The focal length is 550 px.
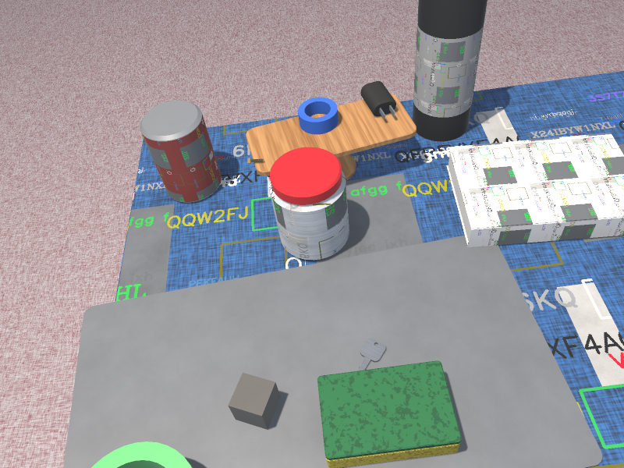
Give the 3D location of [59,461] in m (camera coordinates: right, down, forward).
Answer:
(-0.531, 0.479, 1.148)

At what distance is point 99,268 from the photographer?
58.15 inches

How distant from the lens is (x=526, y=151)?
2.137 ft

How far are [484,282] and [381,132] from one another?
21.5 cm

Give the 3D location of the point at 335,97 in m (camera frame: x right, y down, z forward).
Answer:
(0.081, -0.465, 1.861)

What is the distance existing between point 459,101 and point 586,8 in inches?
69.61

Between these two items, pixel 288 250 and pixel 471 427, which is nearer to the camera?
pixel 471 427

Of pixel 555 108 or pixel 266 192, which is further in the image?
pixel 555 108

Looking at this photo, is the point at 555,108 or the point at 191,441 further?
the point at 555,108

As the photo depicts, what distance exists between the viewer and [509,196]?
0.609 m

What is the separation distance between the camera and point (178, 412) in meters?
0.518

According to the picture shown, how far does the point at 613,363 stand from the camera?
509 mm

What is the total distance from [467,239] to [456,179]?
0.078m

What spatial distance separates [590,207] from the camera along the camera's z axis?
588 mm

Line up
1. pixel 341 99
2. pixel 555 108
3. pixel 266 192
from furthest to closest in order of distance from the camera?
1. pixel 341 99
2. pixel 555 108
3. pixel 266 192

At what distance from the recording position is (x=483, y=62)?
1.910m

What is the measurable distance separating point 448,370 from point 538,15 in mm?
1962

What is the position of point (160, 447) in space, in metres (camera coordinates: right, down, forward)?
(-0.125, 0.176, 0.449)

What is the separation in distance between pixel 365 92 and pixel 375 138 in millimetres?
70

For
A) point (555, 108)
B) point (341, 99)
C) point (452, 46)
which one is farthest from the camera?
point (341, 99)

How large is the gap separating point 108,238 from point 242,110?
0.639 meters

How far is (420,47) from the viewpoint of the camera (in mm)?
649

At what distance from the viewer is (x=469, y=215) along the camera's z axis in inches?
23.49
